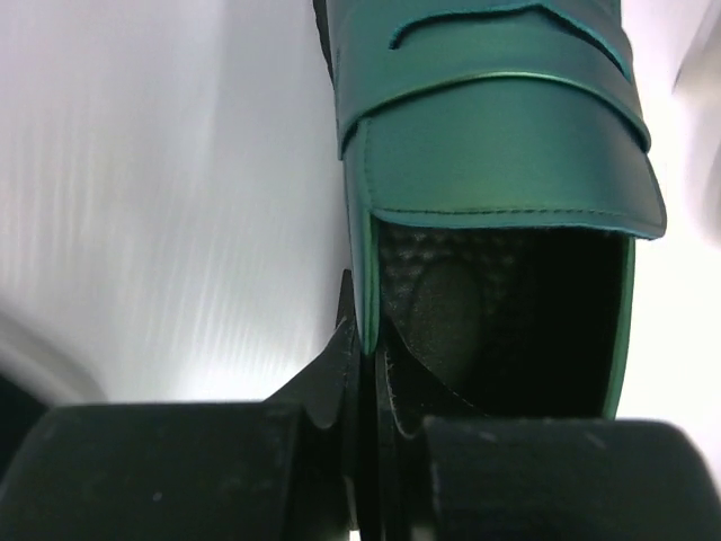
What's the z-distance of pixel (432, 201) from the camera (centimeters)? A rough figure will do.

It's about 9 cm away.

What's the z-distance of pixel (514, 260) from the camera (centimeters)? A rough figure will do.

It's about 17 cm away.

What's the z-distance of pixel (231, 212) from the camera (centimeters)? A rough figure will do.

It's about 17 cm away.

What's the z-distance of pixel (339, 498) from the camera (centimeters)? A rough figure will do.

It's about 6 cm away.

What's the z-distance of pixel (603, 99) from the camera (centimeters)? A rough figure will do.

It's about 10 cm away.

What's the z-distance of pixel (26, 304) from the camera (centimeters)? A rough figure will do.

It's about 16 cm away.

